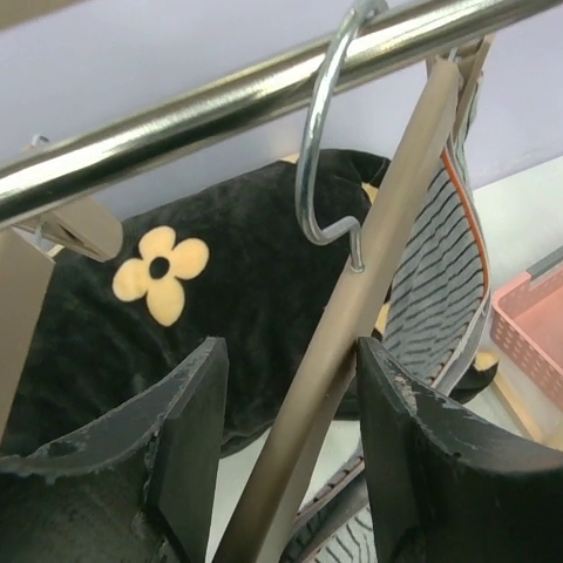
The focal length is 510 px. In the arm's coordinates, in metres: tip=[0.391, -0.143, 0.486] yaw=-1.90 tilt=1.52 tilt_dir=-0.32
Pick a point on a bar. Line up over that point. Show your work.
Bar: at (419, 29)
Going straight down, the gripper lands at: (290, 346)
Error right in the image: about 0.038 m
Error up in the image: about 0.012 m
Image right, in the arm's axes = (cos(yaw), sin(yaw)) = (cos(-1.90), sin(-1.90)) = (-0.323, -0.946)
Image up, in the arm's axes = (-sin(yaw), cos(yaw)) = (0.946, -0.323)
Move = error right * image right + error up * image up = 0.038 * (-0.323, -0.946) + 0.012 * (0.946, -0.323) = (-0.001, -0.040) m
New position = tip + move = (0.391, -0.143) + (-0.001, -0.040) = (0.390, -0.183) m
Distance to move = sqrt((-0.001)^2 + (-0.040)^2) = 0.040 m
Lined up to begin with (within 0.02 m)? 0.040 >= 0.02, so no
